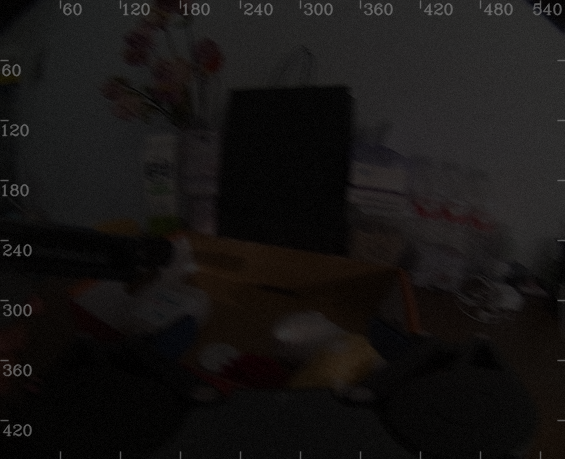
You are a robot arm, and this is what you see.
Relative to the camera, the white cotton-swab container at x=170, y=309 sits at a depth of 249 mm.
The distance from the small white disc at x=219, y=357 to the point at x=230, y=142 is 412 mm.
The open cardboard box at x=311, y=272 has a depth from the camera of 353 mm.
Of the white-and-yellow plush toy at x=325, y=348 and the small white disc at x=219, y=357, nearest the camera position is the white-and-yellow plush toy.
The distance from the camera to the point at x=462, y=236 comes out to 441 mm.
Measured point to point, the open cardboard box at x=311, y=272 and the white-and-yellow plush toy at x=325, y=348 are 159 mm apart.
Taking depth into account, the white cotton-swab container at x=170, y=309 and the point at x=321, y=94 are 407 mm apart.
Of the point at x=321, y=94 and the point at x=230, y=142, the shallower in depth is the point at x=321, y=94.
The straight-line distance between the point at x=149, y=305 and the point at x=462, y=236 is 546 mm.
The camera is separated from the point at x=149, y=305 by 251 mm.
